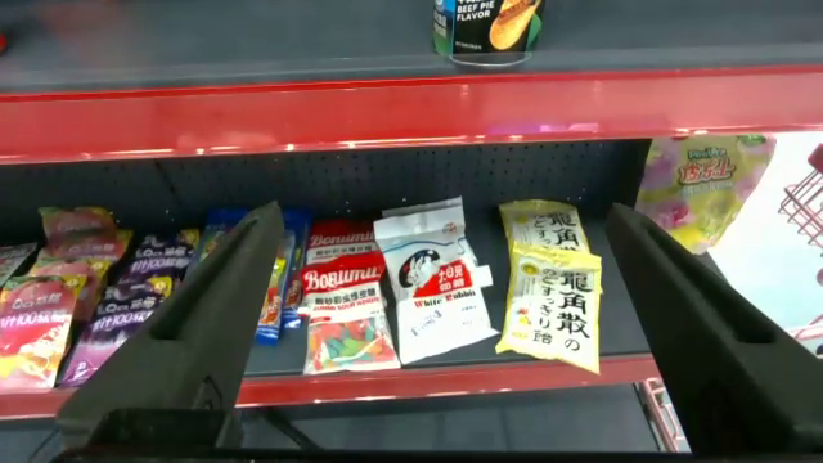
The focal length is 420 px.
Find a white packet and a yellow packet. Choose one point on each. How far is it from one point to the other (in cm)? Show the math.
White packet: pixel (431, 283), depth ≈ 61.1 cm
Yellow packet: pixel (553, 283), depth ≈ 63.0 cm
Difference across the image ≈ 18.3 cm
Depth difference = 63.0 − 61.1 = 1.9 cm
Total distance = √(difference across the image² + depth difference²) = √(18.3² + 1.9²) = 18.4 cm
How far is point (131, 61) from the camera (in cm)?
27.5
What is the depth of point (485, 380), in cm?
57.8
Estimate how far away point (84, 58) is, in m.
0.280
